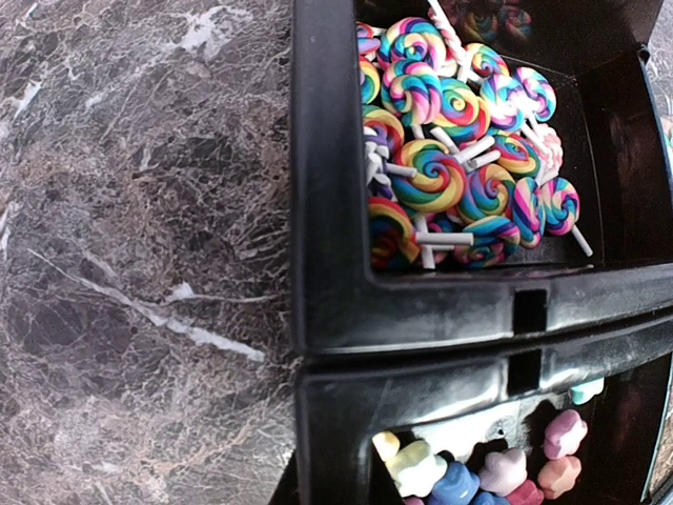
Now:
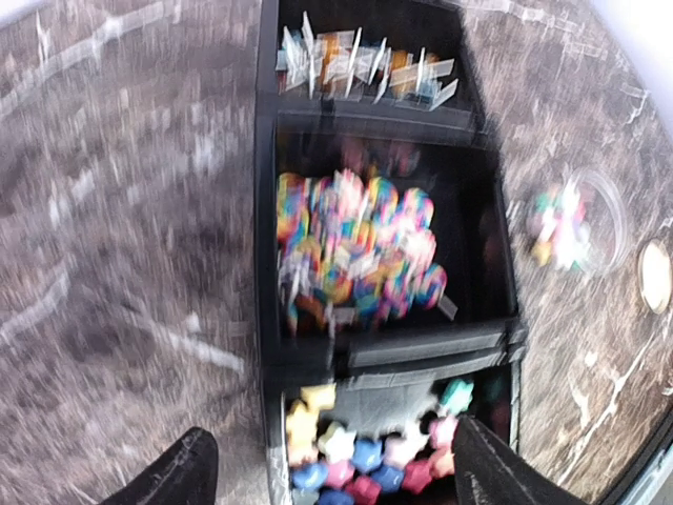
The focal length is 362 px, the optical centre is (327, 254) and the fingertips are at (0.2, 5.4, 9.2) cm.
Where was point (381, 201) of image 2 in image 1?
[487, 68]
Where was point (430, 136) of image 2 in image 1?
out of view
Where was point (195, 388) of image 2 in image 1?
[192, 393]
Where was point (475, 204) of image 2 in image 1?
[607, 96]
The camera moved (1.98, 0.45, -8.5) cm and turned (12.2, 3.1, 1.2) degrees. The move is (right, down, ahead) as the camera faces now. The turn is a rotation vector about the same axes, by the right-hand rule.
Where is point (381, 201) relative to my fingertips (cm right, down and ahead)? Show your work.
In image 1: (487, 68)
Lens distortion: too large to triangulate
Depth by eye: about 23.5 cm
Right of the camera = (x - centre x) * depth / focal length = (381 - 327) * 23.5 / 362 = 3.5 cm
Down from the camera = (y - centre y) * depth / focal length = (201 - 254) * 23.5 / 362 = -3.4 cm
From the fingertips = (right, down, depth) - fingertips = (3.5, -3.4, 23.5) - (0.2, 5.4, 9.2) = (3.3, -8.8, 14.3) cm
Between the fingers? no
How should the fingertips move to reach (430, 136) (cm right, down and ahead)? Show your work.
In image 1: out of view, so can't triangulate
Depth by eye: about 18.3 cm
Right of the camera: about 5.6 cm
Down from the camera: about -6.4 cm
From the fingertips = (right, down, depth) - fingertips = (5.6, -6.4, 18.3) - (0.2, 5.4, 9.2) = (5.4, -11.8, 9.1) cm
Between the fingers? no
